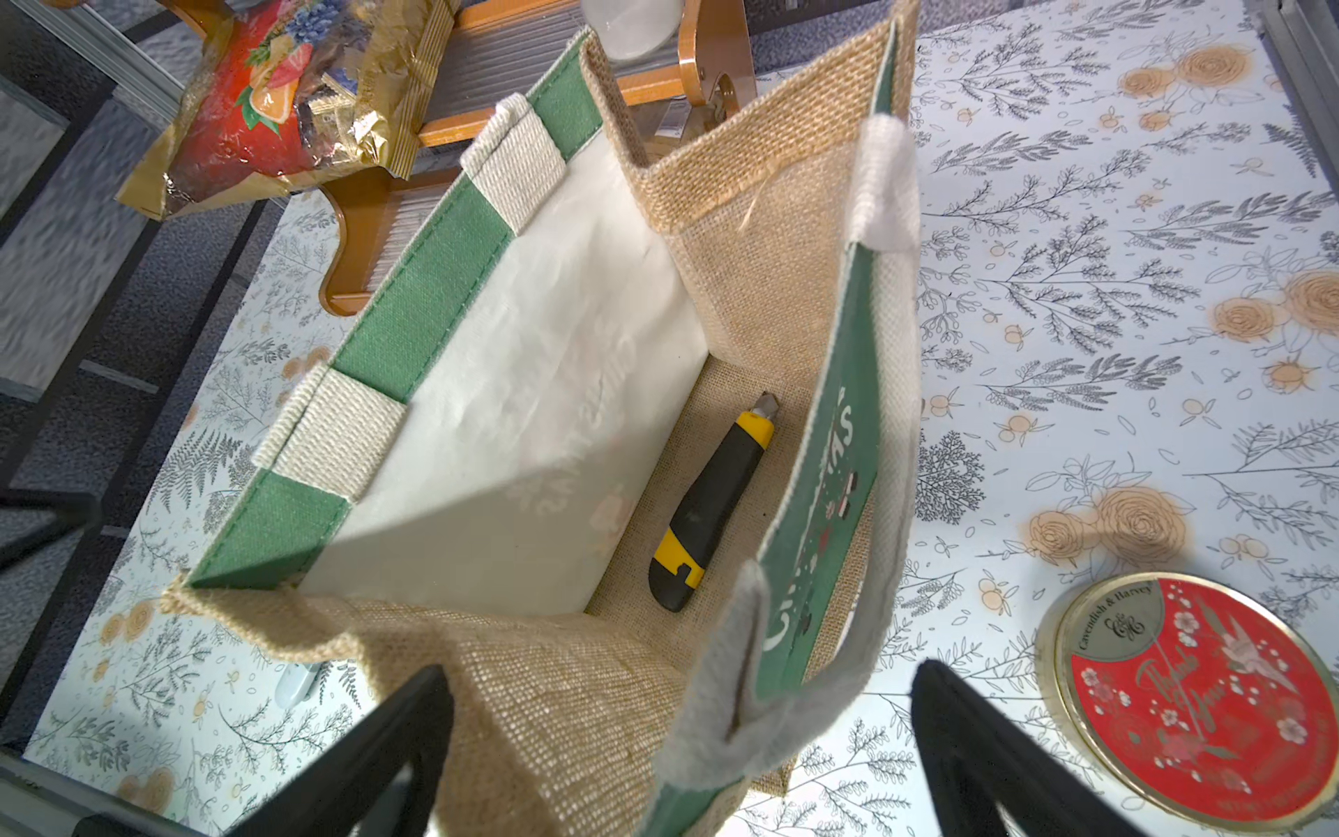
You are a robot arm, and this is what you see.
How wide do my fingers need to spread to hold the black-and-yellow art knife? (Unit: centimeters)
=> 3.6 cm
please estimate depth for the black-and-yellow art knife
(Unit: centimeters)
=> 34.3 cm
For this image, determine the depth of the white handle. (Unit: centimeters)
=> 9.1 cm
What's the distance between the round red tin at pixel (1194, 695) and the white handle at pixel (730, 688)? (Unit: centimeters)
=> 26.7 cm
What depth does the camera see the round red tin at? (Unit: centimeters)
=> 21.4 cm
